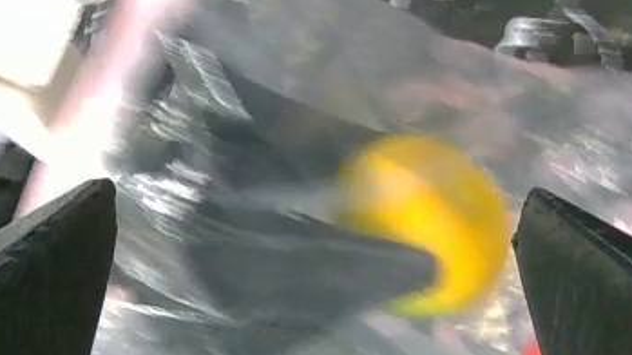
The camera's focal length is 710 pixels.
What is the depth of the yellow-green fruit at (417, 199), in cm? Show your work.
True size ≈ 6.9 cm
Endpoints: (382, 137), (476, 301)
Size in the image = √((476 - 382)² + (301 - 137)²) = 189 px
Depth = focal length × true size / size in the image = 710 × 6.9 / 189 = 25.9 cm
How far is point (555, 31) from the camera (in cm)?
37.7
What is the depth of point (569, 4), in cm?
37.1
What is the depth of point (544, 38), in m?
0.380
